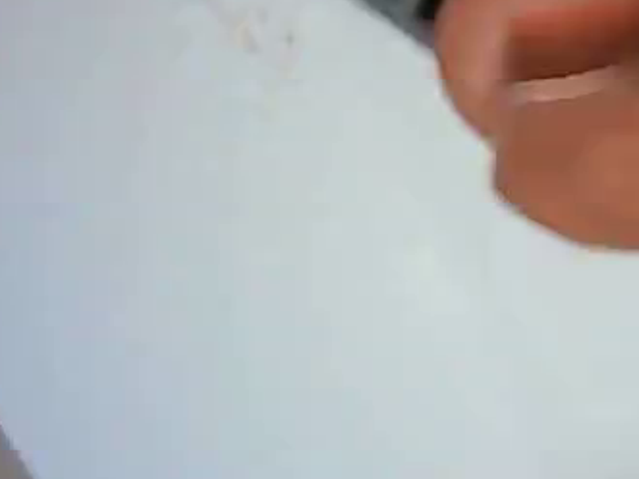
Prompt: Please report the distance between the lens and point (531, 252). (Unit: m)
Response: ~0.349 m.

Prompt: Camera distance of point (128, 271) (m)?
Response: ~0.340 m.

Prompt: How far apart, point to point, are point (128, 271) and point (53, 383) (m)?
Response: ~0.049 m.

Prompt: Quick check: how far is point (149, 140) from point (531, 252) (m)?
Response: ~0.158 m.

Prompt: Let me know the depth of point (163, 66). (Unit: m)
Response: ~0.353 m.

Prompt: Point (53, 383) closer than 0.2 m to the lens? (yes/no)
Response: No.

